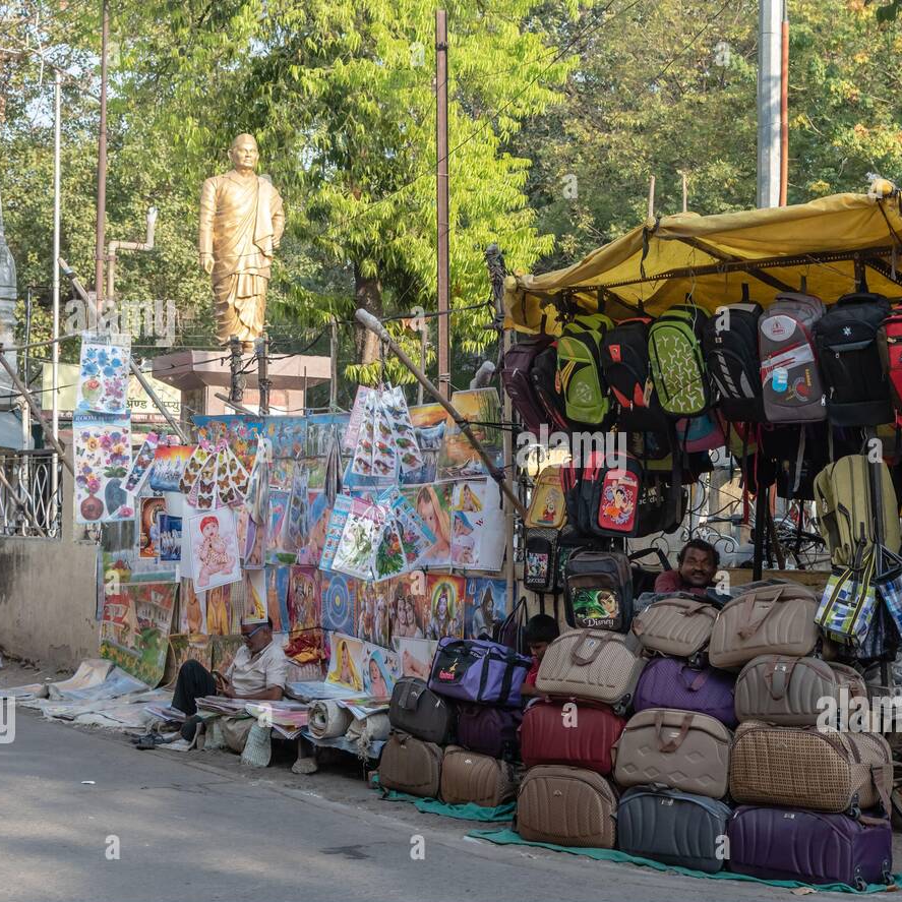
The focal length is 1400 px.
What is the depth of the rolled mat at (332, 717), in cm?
1050.0
